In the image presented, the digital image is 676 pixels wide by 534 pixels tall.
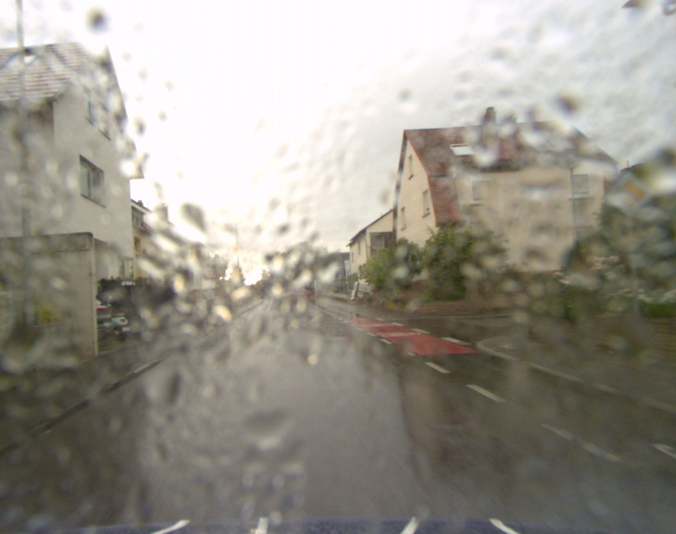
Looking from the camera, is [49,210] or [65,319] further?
[49,210]

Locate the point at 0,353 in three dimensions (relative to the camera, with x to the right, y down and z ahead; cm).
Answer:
(-521, 132, 611)

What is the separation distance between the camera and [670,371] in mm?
7790

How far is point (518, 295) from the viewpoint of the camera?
2486 cm

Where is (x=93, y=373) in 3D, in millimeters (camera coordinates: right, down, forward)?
(-5520, 2373, 9213)

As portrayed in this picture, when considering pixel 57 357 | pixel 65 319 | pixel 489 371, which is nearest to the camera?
pixel 57 357

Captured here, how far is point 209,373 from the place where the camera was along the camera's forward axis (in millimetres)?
8826

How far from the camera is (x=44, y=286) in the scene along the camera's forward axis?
9.25 meters

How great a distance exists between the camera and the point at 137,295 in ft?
47.8

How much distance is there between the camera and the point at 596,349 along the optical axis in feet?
30.9

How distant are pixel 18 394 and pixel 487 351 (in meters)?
9.45

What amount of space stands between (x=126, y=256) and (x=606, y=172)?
2444 cm

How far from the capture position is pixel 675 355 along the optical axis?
7749 mm

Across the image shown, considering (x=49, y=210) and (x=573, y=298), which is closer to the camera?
(x=573, y=298)

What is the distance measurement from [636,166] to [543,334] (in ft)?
123

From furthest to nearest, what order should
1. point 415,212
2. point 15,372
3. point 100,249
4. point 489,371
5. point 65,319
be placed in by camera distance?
point 415,212, point 489,371, point 100,249, point 65,319, point 15,372

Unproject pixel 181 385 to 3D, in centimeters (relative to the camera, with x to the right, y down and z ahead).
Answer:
(-284, 213, 759)

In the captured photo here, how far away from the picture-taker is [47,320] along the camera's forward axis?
26.3 feet

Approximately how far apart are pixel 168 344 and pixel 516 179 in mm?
19812

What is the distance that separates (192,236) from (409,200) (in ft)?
78.3

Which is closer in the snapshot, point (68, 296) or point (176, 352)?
point (68, 296)

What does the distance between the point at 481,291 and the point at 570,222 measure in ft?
24.3

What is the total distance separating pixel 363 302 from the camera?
37.2 m
